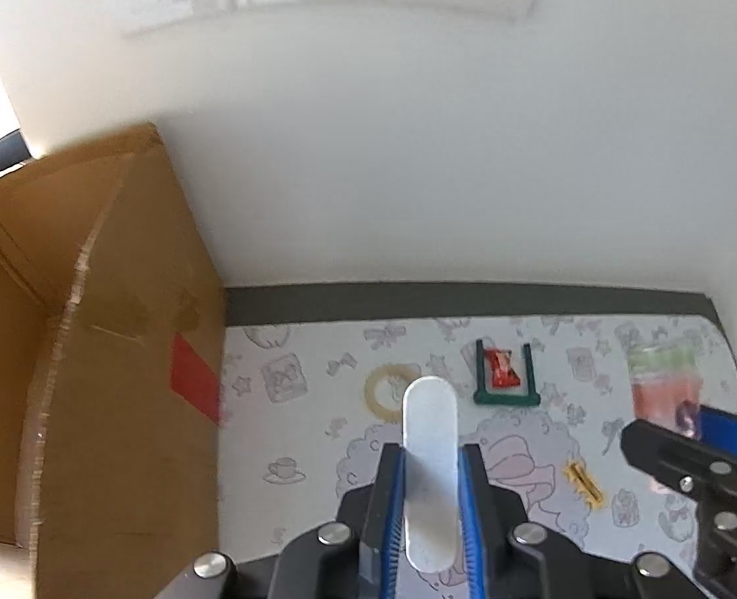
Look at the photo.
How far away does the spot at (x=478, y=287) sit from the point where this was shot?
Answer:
Estimated at 0.416 m.
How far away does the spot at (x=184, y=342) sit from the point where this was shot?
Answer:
Estimated at 0.280 m.
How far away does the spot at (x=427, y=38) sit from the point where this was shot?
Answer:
Estimated at 0.203 m.
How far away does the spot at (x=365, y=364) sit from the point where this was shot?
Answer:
Estimated at 0.367 m.
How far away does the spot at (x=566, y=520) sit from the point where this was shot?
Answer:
Estimated at 0.283 m.
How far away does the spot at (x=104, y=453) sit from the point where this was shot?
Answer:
Estimated at 0.158 m.
